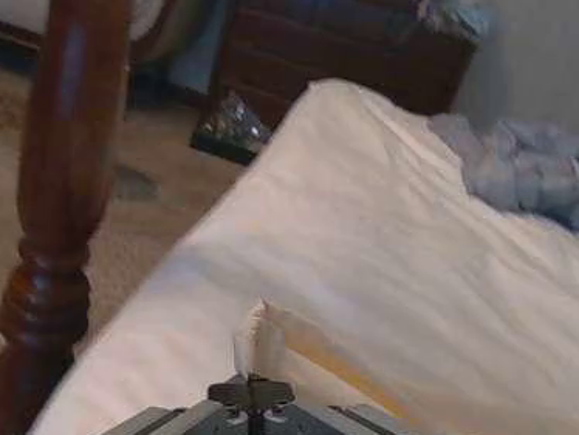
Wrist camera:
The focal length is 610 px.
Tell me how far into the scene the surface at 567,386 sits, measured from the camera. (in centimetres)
About 54.5 centimetres from the camera.
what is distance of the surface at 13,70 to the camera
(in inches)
The surface at 13,70 sits about 124.1 inches away.
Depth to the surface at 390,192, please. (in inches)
Roughly 35.3 inches from the viewpoint.
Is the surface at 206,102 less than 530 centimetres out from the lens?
yes
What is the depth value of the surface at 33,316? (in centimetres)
Approximately 62.9 centimetres.
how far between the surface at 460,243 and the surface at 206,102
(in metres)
Just about 2.528 metres.
